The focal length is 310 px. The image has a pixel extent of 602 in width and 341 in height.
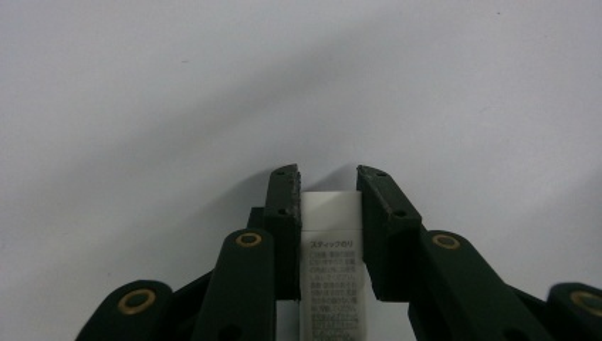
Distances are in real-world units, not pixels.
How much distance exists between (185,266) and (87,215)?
42mm

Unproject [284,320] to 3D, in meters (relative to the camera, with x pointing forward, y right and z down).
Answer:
(0.088, -0.005, 0.043)

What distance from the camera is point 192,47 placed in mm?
124

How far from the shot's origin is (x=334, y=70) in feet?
0.404

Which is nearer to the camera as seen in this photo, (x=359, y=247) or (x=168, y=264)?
(x=359, y=247)

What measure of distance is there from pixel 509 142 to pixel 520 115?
0.49 inches

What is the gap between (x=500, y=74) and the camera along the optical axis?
124mm

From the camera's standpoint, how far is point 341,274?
0.089 meters

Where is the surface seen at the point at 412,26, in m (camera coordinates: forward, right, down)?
(0.126, 0.046, -0.060)

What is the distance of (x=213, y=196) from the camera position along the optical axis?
0.115m

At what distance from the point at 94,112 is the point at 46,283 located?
65 millimetres

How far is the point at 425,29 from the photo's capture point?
12.6 centimetres

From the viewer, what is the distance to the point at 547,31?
12.7 centimetres

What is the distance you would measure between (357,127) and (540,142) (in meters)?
0.073

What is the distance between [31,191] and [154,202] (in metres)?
0.046

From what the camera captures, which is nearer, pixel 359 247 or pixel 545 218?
pixel 359 247

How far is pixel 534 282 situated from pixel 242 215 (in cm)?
11.0

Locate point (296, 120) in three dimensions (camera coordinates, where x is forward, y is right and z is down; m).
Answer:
(0.120, -0.002, -0.020)

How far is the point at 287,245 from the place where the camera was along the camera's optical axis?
0.078 m

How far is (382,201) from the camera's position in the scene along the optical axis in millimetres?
80

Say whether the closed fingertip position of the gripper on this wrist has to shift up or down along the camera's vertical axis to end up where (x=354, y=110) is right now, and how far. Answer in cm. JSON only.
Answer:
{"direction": "up", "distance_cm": 3.1}

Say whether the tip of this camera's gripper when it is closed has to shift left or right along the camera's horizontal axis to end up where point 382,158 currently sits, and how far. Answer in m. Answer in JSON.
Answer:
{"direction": "right", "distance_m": 0.022}

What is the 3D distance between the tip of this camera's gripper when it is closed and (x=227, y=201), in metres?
0.037

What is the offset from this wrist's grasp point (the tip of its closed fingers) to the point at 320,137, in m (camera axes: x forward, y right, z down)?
(0.006, -0.002, -0.020)

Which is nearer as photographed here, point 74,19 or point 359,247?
point 359,247
